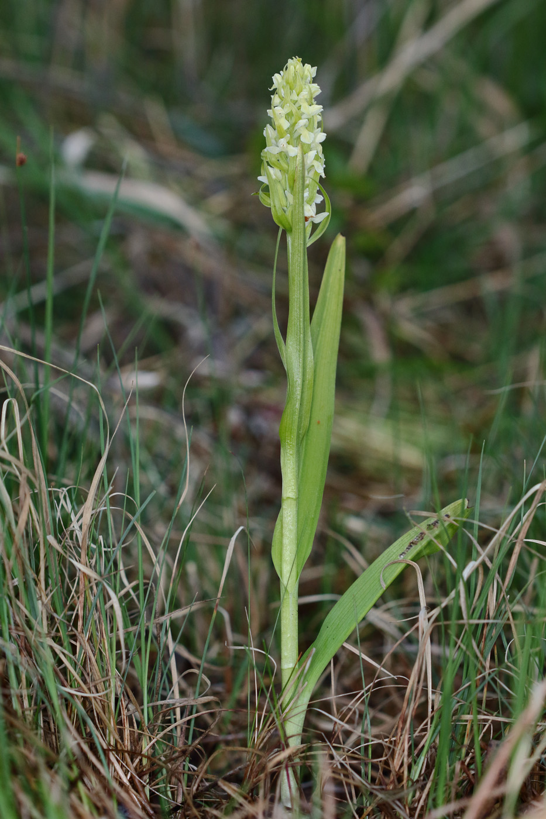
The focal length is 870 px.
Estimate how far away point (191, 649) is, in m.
0.437
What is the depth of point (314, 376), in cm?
36.1
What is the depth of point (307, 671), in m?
0.346
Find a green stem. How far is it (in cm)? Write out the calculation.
Location: (294, 446)
Opposite edges: (288, 804), (298, 155)
Span in pixels = sqrt((298 - 288)**2 + (804 - 155)**2) = 649 px
Real span ~ 26.3 cm
Distance = focal length * real span / span in pixels = 870 * 26.3 / 649 = 35.3 cm
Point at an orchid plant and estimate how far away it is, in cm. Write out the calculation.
Location: (316, 401)
Opposite edges: (292, 802), (298, 57)
Span in pixels = sqrt((298 - 292)**2 + (802 - 57)**2) = 745 px
Real span ~ 29.7 cm
Distance = focal length * real span / span in pixels = 870 * 29.7 / 745 = 34.7 cm
